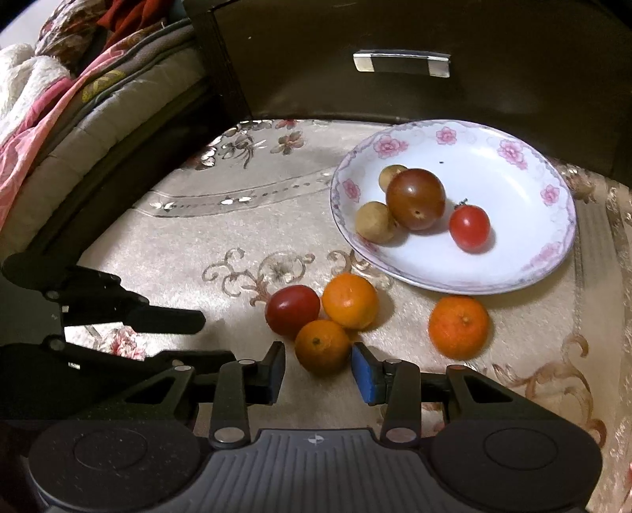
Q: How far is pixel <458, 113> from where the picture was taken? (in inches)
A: ~8.9 in
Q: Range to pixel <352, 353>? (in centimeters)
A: ~12.9 cm
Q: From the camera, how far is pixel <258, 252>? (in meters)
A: ~0.232 m
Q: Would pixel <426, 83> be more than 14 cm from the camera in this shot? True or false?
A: True
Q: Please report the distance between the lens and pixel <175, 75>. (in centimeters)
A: ~29.7 cm
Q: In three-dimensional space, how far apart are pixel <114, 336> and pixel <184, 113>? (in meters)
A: ~0.321 m
